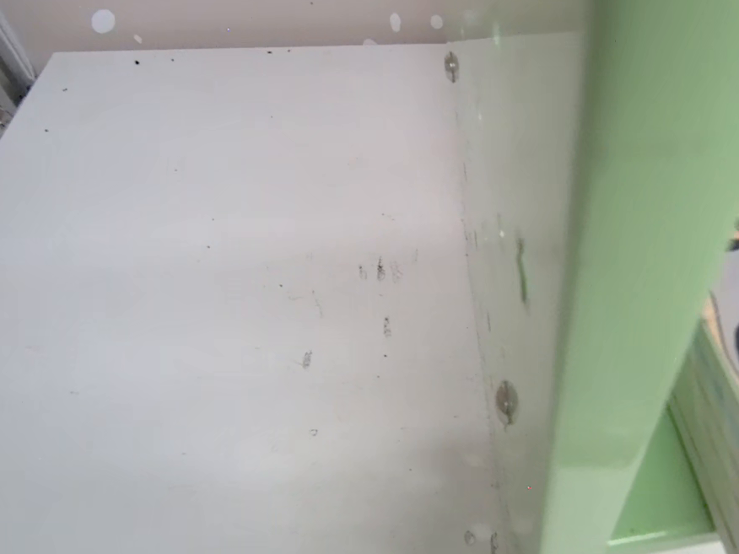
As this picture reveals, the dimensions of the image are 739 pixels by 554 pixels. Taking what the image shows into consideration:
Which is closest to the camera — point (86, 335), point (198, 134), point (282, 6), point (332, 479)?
point (332, 479)

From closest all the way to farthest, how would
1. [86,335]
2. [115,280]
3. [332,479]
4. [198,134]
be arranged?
[332,479], [86,335], [115,280], [198,134]

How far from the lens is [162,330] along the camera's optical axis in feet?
1.049

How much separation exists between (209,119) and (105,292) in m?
0.140

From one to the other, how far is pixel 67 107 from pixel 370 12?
211 mm

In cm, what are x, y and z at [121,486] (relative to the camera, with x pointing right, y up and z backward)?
(-9.8, -8.4, -26.7)

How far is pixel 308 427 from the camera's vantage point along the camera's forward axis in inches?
10.49

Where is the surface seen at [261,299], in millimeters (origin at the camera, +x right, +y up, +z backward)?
(-50, -13, -321)

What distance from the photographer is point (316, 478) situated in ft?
0.818

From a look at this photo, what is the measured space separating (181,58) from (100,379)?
0.258m

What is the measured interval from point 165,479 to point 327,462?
0.217 feet

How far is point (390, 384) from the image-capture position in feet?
0.894

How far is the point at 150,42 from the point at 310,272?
0.266 metres

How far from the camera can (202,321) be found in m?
0.319

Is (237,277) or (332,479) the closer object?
(332,479)

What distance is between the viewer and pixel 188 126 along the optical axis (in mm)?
429

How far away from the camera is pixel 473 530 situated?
21.9 cm

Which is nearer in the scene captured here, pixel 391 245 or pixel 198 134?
pixel 391 245

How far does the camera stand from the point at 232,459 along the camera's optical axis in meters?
0.264

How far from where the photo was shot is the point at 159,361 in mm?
307

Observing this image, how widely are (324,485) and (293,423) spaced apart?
0.109 ft

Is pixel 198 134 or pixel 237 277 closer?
pixel 237 277

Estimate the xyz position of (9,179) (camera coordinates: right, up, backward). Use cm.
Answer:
(-19.8, 4.8, -41.7)
